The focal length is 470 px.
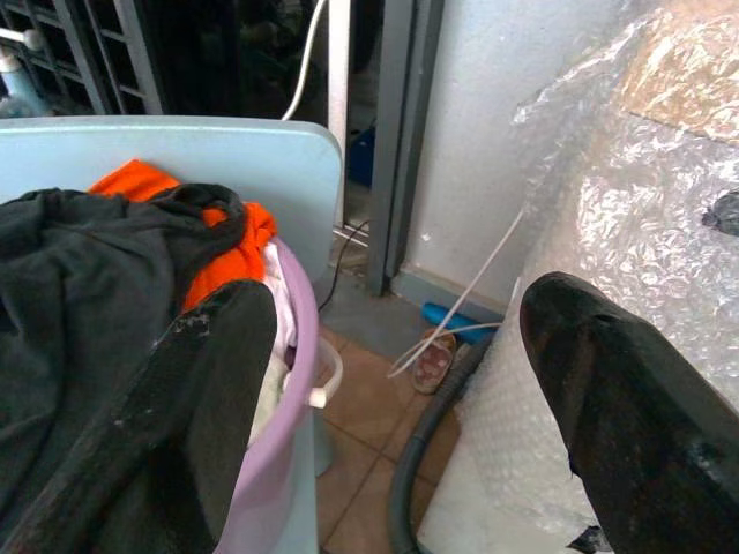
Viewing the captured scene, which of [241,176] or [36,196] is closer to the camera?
[36,196]

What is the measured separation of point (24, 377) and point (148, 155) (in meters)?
0.23

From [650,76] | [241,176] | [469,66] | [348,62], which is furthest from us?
[348,62]

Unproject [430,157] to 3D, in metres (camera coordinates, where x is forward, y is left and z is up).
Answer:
(0.882, -0.113, 0.226)

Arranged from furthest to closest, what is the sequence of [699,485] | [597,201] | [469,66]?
[469,66] > [597,201] > [699,485]

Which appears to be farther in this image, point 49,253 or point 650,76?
point 49,253

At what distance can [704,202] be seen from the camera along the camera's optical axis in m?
0.19

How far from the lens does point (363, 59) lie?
37.00 inches

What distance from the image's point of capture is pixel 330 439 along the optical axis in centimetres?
88.8

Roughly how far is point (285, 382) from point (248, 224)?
0.459 ft

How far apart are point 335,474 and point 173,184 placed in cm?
63.9

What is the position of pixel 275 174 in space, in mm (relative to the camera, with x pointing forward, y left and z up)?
(439, 88, 96)

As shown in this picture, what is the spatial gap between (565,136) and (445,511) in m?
0.50

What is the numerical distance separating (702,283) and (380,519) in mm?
763

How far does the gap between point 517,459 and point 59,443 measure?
28.5 centimetres

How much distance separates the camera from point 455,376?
936 mm

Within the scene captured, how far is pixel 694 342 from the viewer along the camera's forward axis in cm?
22.0

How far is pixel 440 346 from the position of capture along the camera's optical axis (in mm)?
981

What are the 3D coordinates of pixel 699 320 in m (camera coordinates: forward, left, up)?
(0.214, -0.152, -0.020)

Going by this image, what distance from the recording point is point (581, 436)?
80 mm

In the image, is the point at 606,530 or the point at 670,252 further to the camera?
the point at 670,252

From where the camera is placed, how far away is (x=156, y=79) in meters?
1.04

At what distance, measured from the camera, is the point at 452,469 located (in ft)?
1.66
